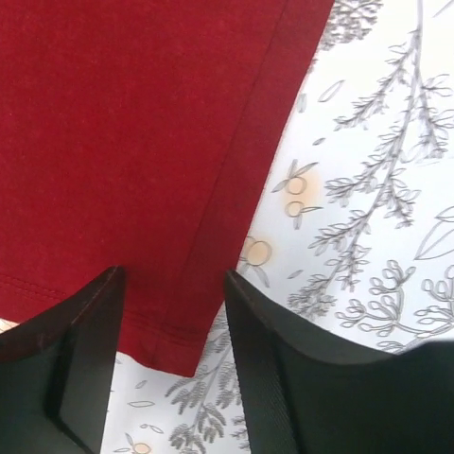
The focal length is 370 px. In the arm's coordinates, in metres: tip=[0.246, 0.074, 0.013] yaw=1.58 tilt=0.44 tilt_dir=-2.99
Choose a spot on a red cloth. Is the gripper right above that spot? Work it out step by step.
Red cloth: at (68, 139)
Spot straight below the gripper: (173, 270)
Offset right in the image ≈ -0.039 m
Offset up in the image ≈ 0.052 m
Image right, in the arm's axes = (cos(yaw), sin(yaw)) = (cos(1.58), sin(1.58)) = (-0.009, 1.000)
Image up, in the arm's axes = (-sin(yaw), cos(yaw)) = (-1.000, -0.009)
Move = offset right × image right + offset up × image up = -0.039 × (-0.009, 1.000) + 0.052 × (-1.000, -0.009) = (-0.052, -0.039) m
Goal = tip + move = (0.246, 0.074) + (-0.052, -0.039) = (0.194, 0.035) m
Length of the move = √((-0.052)² + (-0.039)²) = 0.065 m
Lined up (within 0.02 m)? 0.065 ≥ 0.02, so no
